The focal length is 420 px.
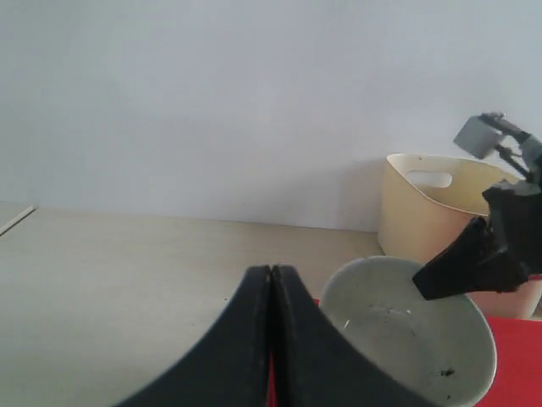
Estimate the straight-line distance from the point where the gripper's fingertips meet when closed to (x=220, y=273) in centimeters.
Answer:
45.7

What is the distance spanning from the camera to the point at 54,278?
0.516 m

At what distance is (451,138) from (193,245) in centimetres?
44.1

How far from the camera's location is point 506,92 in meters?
0.646

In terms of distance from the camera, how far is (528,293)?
492 mm

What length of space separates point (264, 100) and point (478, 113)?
336 mm

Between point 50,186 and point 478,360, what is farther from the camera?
point 50,186

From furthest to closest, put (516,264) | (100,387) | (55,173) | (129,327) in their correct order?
(55,173) → (129,327) → (100,387) → (516,264)

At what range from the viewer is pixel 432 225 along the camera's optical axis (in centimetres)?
51.0

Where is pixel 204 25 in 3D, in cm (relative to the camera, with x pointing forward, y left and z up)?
(59.9, 9.3, 22.8)

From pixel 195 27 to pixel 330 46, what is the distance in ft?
0.647

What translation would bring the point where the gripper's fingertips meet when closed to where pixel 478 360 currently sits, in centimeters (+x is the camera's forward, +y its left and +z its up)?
(16.2, -13.8, -8.6)

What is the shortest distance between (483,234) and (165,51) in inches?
19.59

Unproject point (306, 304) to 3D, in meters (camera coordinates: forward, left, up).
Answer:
(0.092, -0.008, -0.026)

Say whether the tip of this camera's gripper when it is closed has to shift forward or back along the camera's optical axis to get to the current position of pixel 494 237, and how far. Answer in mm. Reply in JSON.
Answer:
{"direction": "forward", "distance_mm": 160}

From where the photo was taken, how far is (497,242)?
277 mm

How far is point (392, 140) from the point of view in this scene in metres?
0.672

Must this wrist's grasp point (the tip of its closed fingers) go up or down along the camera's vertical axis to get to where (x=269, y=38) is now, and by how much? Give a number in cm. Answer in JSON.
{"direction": "up", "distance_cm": 24.4}

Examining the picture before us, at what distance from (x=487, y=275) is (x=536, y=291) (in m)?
0.274

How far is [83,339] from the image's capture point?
1.414ft

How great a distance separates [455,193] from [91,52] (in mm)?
610

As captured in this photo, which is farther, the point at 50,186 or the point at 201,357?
the point at 50,186

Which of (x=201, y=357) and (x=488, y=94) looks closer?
(x=201, y=357)

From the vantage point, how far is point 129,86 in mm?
632

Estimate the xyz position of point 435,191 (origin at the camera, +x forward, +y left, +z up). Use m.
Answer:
(0.703, -0.279, -0.011)

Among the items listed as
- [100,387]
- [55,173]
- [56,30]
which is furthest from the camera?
[55,173]

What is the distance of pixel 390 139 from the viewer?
2.203 ft
